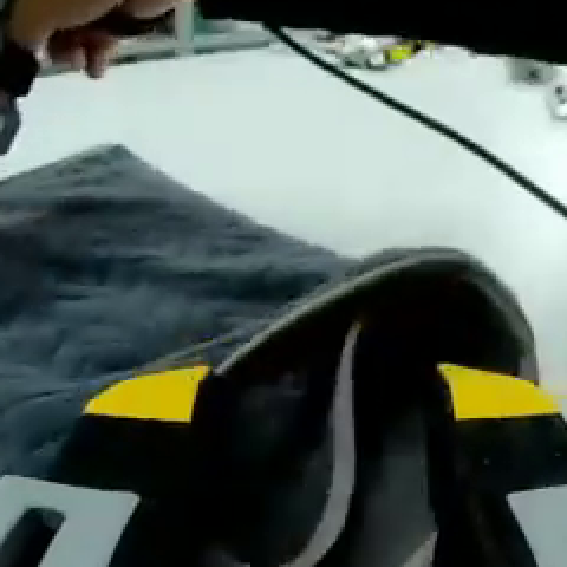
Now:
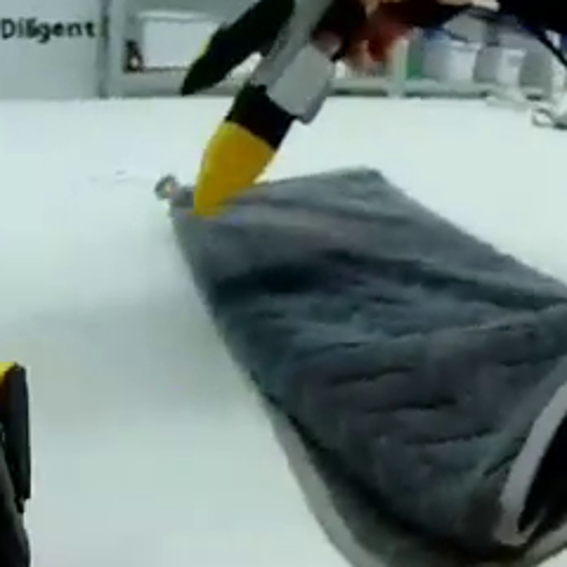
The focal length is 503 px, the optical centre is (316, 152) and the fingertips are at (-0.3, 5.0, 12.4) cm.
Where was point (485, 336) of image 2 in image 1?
[205, 356]
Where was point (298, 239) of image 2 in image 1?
[14, 247]
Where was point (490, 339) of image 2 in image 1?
[210, 358]
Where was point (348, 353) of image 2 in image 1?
[43, 403]
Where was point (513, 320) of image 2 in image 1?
[251, 326]
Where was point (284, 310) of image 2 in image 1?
out of view
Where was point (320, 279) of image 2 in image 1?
[30, 299]
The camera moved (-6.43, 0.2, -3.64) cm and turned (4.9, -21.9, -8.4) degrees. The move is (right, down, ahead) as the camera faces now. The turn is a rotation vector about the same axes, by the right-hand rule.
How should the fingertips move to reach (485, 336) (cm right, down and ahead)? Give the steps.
Same point in image 1: (205, 356)
Lens distortion: too large to triangulate
Depth ≈ 18.7 cm
Right of the camera ≈ 6.9 cm
Down from the camera ≈ 7.5 cm
From the fingertips = (right, down, depth) - fingertips = (6.9, 7.5, 18.7) - (-0.3, 5.0, 12.4) = (7.2, 2.5, 6.3) cm
Is that point where the fingertips would close? no
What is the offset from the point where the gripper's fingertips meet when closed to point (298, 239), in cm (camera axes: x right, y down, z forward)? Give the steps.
Same point in image 1: (14, 247)
Lens distortion: too large to triangulate
Depth ≈ 31.1 cm
Right of the camera = (x - centre x) · depth / focal length = (298 - 316) · 31.1 / 503 = -1.1 cm
Down from the camera = (y - centre y) · depth / focal length = (239 - 152) · 31.1 / 503 = 5.4 cm
From the fingertips = (right, down, depth) - fingertips = (-1.1, 5.4, 31.1) - (-0.3, 5.0, 12.4) = (-0.8, 0.4, 18.7) cm
Is that point where the fingertips would close? no
